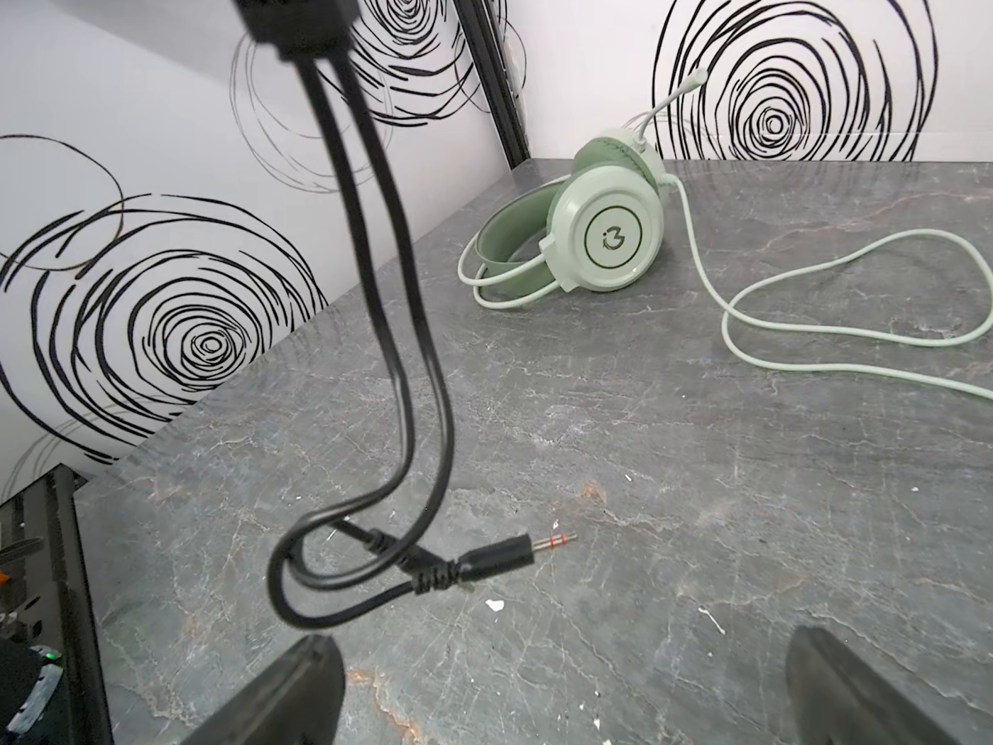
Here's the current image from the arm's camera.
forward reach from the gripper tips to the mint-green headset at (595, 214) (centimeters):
35
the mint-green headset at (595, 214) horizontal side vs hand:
right
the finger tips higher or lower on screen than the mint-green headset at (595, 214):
lower
